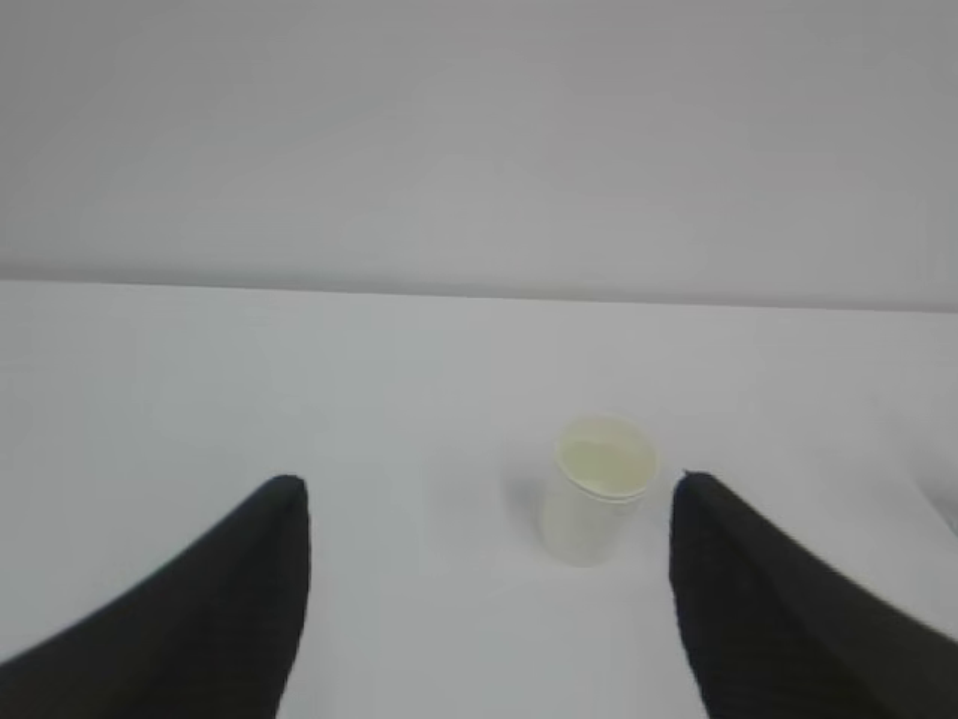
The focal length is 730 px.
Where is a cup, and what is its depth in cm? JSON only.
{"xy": [606, 463], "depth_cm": 47.8}
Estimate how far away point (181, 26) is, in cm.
55.7
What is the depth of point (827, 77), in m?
0.628
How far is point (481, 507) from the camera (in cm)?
51.4
